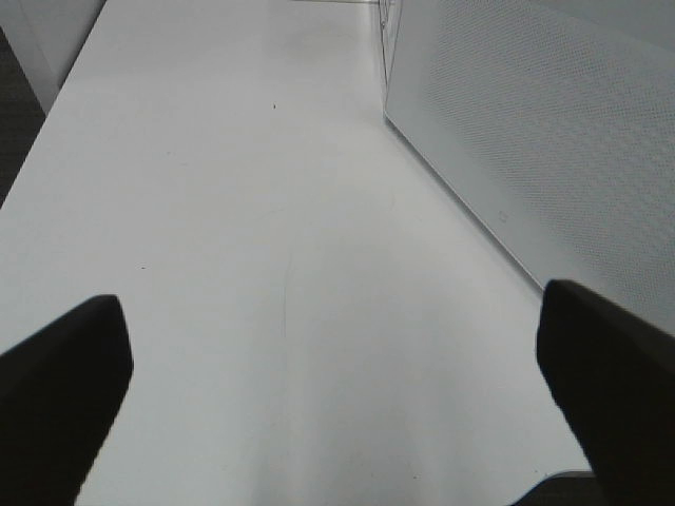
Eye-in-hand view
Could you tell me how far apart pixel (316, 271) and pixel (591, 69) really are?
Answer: 243 mm
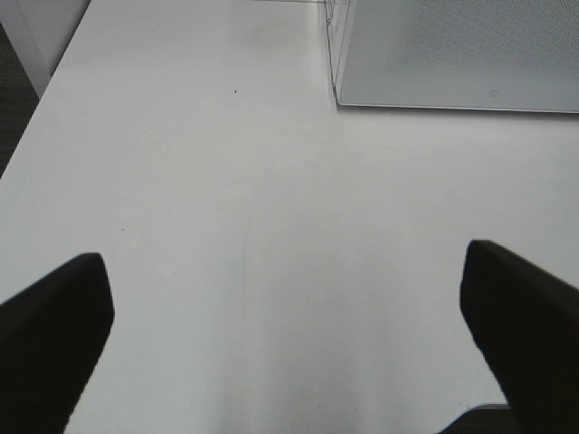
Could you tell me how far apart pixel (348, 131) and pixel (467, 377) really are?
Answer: 288 mm
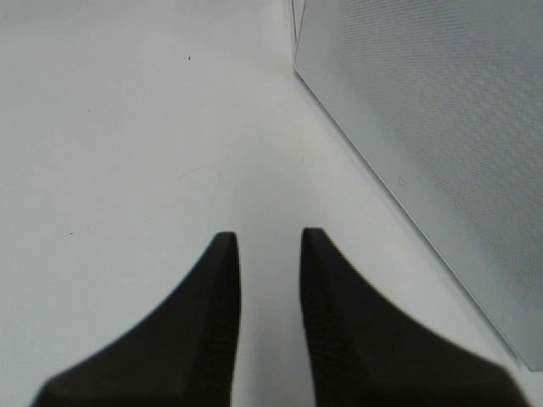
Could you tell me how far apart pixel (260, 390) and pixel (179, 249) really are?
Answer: 122 mm
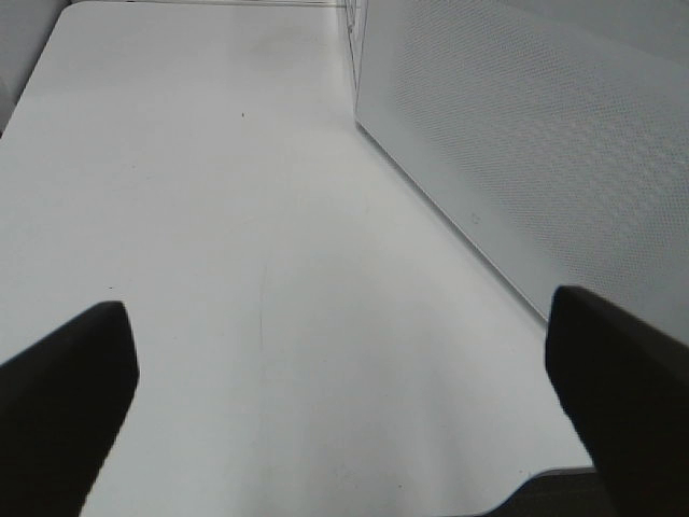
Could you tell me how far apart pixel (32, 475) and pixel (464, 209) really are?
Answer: 376 mm
